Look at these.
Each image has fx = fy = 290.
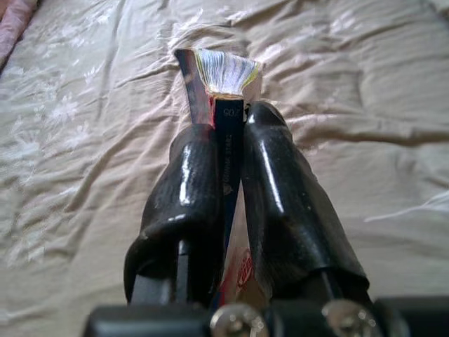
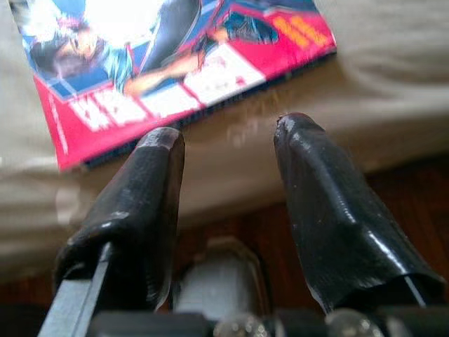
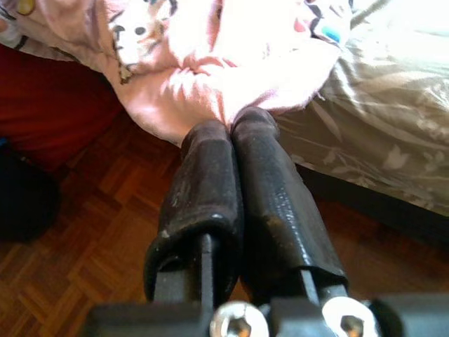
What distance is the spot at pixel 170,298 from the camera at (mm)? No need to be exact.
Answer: about 68 mm
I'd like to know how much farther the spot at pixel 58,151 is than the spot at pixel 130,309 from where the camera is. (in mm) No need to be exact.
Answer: about 830 mm
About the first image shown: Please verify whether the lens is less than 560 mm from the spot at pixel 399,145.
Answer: yes
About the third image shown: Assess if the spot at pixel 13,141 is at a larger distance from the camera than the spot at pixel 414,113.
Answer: yes
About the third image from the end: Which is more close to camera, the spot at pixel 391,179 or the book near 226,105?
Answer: the book near 226,105
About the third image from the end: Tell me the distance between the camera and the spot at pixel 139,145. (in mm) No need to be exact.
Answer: about 448 mm
